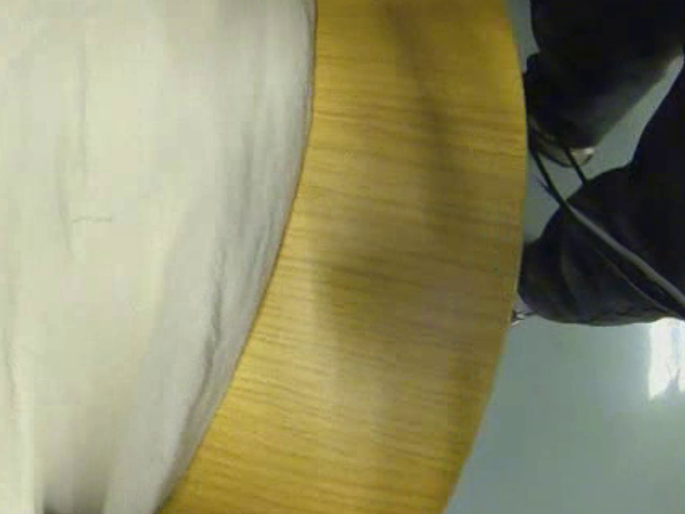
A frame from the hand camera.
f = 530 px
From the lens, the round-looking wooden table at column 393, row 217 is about twelve centimetres away.
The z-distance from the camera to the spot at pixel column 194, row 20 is thirteen centimetres.
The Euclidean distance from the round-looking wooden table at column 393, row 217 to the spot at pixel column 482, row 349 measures four centimetres.
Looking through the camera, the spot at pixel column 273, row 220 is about twelve centimetres away.
